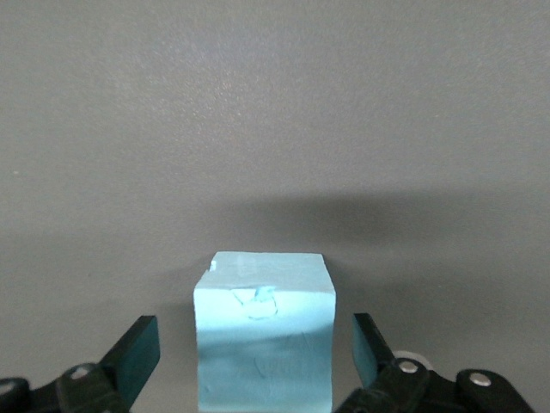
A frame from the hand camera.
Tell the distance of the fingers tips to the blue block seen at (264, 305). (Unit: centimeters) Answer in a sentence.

The blue block seen at (264, 305) sits 3.6 cm from the gripper's fingertips.

